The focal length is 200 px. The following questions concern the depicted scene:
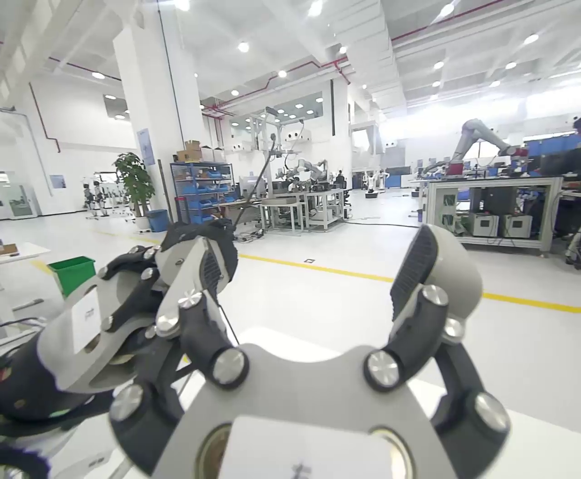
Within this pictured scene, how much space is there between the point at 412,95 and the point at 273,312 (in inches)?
295.43

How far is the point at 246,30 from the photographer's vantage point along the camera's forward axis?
14.528ft

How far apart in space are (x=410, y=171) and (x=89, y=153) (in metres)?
8.932

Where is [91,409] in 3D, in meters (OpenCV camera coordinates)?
(-0.156, 0.134, 0.144)

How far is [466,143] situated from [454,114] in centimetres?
423.2

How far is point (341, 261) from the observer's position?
105.64 inches

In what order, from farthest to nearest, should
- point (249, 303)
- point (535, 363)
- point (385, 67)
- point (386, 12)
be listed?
point (385, 67) → point (386, 12) → point (249, 303) → point (535, 363)

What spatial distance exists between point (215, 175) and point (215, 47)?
309.9cm

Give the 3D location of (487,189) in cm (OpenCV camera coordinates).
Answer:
(233.7, -45.3, 263.2)

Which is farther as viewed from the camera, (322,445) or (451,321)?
(451,321)

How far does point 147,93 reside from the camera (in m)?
3.759

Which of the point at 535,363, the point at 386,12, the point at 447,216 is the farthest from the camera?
the point at 386,12

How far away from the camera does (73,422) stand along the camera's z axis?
135 millimetres

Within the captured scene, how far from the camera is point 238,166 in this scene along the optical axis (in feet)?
19.749

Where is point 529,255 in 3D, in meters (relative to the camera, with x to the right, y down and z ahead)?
(2.577, 0.365, 2.356)

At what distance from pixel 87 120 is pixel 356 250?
734.3 cm

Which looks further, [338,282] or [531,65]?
[531,65]

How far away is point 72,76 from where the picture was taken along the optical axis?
16.113ft

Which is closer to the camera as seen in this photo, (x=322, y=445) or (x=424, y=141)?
(x=322, y=445)

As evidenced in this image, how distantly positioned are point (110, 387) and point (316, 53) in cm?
617.2

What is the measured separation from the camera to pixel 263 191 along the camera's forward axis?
450.7 cm

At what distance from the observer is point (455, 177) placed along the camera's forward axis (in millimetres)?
2777

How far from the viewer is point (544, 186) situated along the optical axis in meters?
2.298
